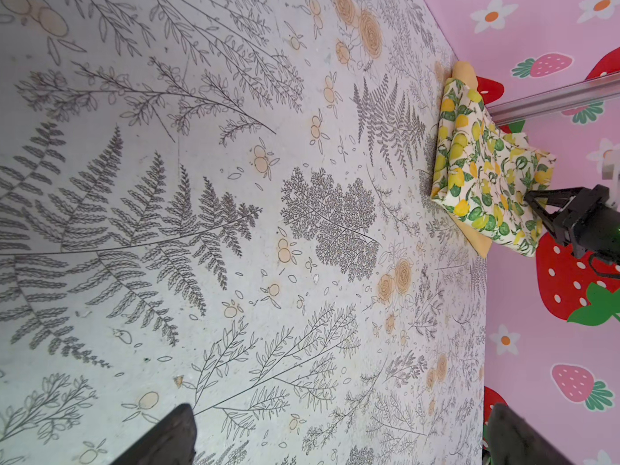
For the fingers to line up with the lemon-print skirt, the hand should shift 20.3cm right.
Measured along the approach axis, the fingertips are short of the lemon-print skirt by 36.3cm.
